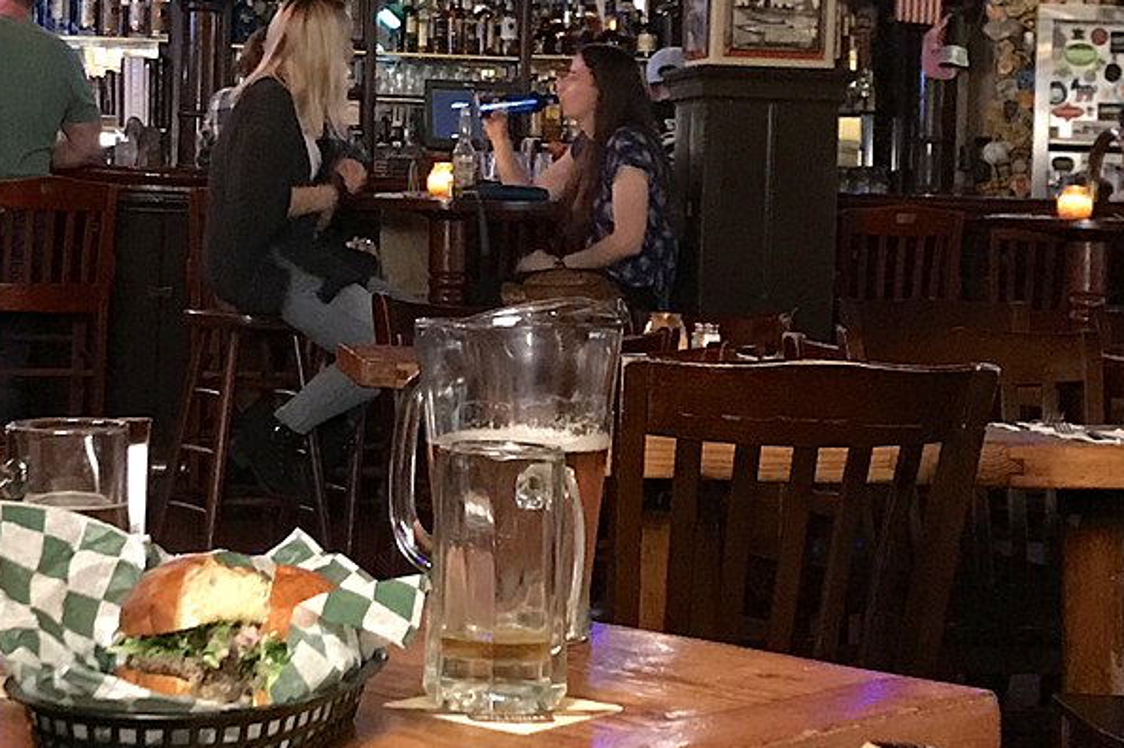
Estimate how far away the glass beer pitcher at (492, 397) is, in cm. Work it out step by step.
Edge pixels: (614, 300), (571, 639)
True size ≈ 23.9 cm
Apparent size = √((614 − 571)² + (639 − 300)²) = 342 px
Focal length ≈ 1980 px
Distance from the camera = focal length × true size / apparent size = 1980 × 23.9 / 342 = 138.4 cm
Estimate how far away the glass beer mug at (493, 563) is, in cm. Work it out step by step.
Edge pixels: (507, 441), (493, 721)
True size ≈ 16.5 cm
Apparent size = √((507 − 493)² + (721 − 441)²) = 280 px
Distance from the camera = focal length × true size / apparent size = 1980 × 16.5 / 280 = 116.7 cm
